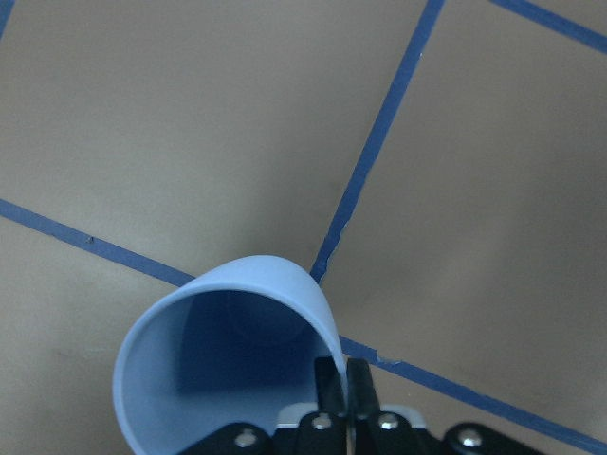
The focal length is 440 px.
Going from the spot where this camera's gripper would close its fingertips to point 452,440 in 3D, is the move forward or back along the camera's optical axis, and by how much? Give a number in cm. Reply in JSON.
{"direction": "back", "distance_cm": 5.6}

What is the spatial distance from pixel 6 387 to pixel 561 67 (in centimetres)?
40.3

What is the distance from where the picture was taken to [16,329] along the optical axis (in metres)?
0.278

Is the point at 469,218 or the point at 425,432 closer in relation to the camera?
the point at 425,432

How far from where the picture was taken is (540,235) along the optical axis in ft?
0.908

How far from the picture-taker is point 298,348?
0.241 meters

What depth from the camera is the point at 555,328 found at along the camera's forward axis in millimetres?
280

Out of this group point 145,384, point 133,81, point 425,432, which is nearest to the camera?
point 425,432

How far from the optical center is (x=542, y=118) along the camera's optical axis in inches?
10.73

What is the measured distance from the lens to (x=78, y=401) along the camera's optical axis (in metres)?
0.281

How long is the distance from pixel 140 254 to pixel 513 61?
0.260 metres

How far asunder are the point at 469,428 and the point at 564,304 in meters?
0.214

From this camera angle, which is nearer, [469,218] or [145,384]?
[145,384]

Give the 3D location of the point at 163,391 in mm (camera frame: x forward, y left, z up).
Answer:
(167, 54, -62)

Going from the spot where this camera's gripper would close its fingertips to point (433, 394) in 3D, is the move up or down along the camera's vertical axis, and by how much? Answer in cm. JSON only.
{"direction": "down", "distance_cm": 4.9}

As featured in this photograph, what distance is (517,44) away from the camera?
0.270 m

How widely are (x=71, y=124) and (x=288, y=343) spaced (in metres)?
0.188

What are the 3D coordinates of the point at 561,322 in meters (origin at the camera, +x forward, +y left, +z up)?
(0.280, -0.163, -0.060)

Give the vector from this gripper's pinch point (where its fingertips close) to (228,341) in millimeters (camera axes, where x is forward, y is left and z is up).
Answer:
(70, 53, -1)

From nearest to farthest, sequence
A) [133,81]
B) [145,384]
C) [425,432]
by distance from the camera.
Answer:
[425,432] → [145,384] → [133,81]

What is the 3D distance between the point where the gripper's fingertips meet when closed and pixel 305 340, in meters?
0.085

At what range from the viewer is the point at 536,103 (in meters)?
0.272

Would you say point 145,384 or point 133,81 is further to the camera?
point 133,81

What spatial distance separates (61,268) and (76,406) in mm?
89

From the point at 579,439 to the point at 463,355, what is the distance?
9.6 centimetres

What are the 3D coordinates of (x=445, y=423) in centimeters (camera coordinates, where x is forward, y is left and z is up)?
(28.4, -9.0, -12.5)

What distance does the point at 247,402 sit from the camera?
197mm
